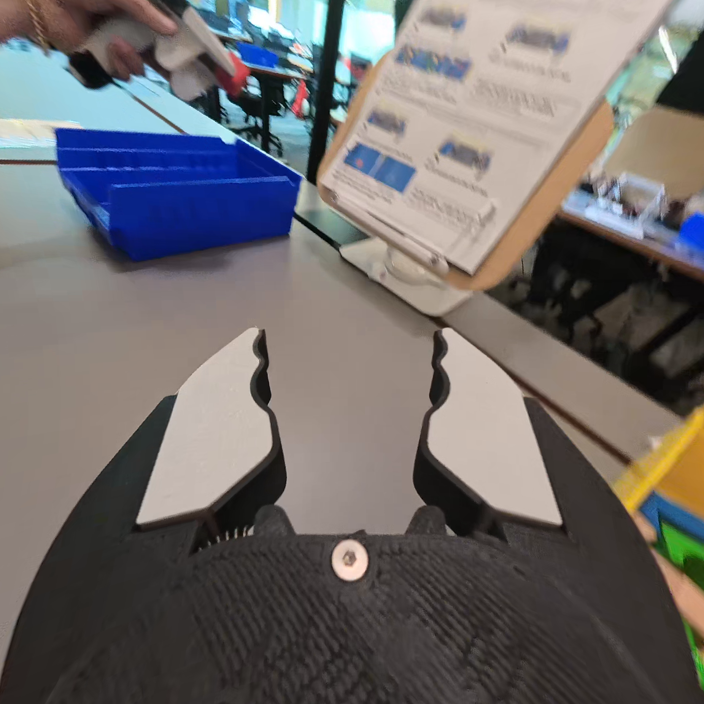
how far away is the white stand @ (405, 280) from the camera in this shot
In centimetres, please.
Somewhere near 54.0 cm.
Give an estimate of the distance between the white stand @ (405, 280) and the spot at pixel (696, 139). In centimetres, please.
Best guess: 136.0 cm.
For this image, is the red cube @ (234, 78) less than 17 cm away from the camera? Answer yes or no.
no
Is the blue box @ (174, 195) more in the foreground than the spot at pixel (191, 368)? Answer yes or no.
no
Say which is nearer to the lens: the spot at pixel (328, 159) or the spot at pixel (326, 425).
Pretty sure it's the spot at pixel (326, 425).
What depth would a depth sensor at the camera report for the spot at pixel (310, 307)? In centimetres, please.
43.1 cm or so.
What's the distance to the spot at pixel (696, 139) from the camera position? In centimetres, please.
105.7 cm or so.
